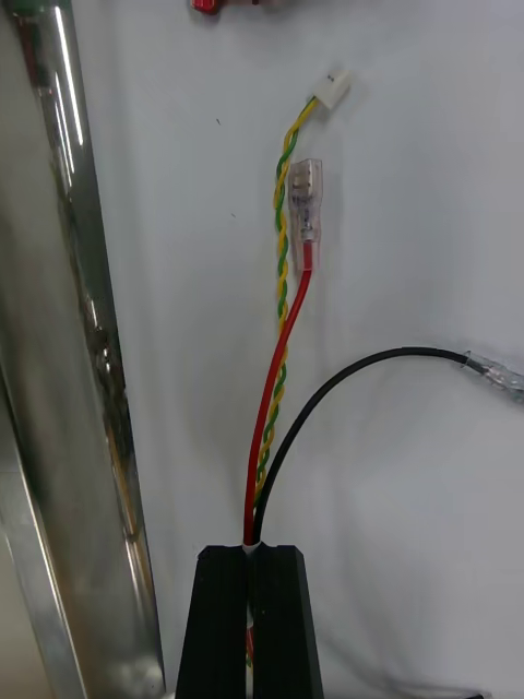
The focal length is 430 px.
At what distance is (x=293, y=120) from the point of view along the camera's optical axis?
9.5cm

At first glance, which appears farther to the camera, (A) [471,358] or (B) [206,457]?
(B) [206,457]

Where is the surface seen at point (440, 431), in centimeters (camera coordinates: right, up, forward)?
(4.9, -2.1, 11.1)

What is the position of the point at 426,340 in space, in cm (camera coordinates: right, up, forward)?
(4.2, 0.2, 10.5)

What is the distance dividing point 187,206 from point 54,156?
32mm

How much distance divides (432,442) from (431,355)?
2.4cm

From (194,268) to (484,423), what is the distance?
8.3cm

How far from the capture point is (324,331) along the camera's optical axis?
10.8cm

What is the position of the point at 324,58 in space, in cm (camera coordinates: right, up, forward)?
(1.5, 6.2, 9.0)

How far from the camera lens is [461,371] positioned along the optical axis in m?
0.105

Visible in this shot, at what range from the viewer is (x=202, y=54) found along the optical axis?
9.4 centimetres

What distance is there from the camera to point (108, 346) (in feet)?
0.386

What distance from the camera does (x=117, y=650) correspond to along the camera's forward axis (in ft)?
0.439

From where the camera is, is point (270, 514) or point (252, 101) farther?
point (270, 514)

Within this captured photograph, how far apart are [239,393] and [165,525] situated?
54 mm

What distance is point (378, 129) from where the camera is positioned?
0.093 metres

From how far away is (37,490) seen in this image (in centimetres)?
10.4

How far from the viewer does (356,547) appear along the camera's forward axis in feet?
0.416

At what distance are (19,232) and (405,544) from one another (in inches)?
5.09

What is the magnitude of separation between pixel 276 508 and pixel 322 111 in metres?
0.105
